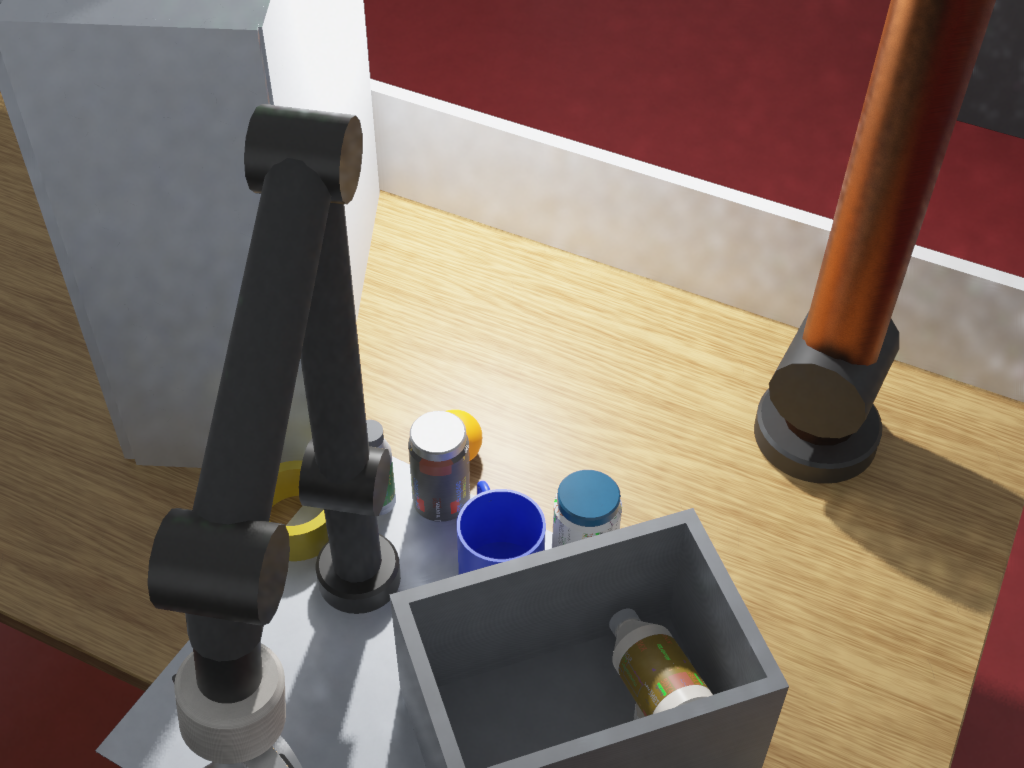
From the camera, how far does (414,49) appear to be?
10.416 feet

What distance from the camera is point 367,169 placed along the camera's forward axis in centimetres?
170.7

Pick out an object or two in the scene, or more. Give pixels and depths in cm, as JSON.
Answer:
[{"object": "bottle", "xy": [653, 665], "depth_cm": 124.1}]

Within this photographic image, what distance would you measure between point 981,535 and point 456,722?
0.613 m

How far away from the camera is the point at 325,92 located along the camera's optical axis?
1.379 m

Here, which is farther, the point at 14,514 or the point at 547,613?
the point at 14,514

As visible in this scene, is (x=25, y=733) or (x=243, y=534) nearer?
(x=243, y=534)

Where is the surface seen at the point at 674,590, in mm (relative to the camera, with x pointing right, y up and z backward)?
(164, -208, -1346)

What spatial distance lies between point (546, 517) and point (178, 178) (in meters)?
0.549

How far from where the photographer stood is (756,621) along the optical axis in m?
1.388

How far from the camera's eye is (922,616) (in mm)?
1394

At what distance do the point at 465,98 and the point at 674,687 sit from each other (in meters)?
2.071

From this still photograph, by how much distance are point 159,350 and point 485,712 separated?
494 mm

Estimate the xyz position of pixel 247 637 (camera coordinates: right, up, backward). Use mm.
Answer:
(-177, -169, -892)

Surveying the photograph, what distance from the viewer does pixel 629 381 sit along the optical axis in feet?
5.276

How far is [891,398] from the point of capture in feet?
5.228

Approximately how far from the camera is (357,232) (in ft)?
5.394

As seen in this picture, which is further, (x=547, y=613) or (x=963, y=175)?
(x=963, y=175)
